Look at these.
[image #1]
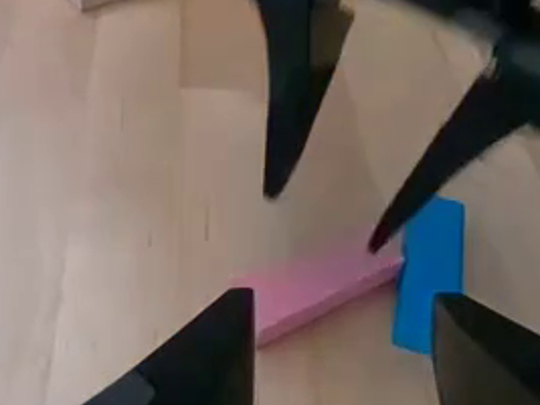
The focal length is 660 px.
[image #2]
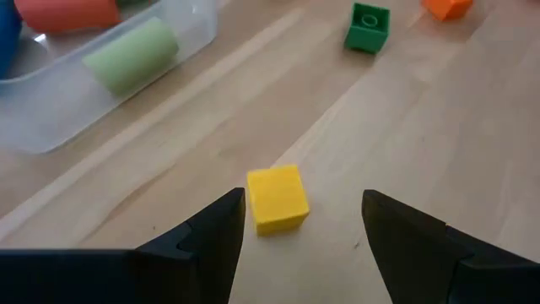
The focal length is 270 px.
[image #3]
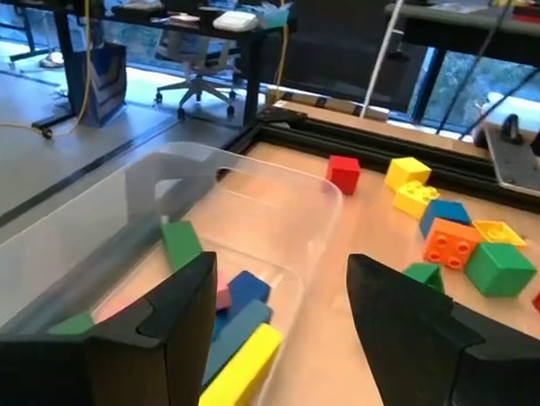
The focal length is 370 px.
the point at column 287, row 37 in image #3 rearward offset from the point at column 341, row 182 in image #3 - 66 in
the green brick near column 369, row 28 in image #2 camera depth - 9 in
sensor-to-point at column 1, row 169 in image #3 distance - 76 in
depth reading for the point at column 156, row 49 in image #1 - 15 in
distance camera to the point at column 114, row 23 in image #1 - 15 in
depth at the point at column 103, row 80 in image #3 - 99 in
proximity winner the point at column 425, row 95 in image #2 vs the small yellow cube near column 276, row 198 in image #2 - the small yellow cube near column 276, row 198 in image #2
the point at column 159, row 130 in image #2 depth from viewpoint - 8 in
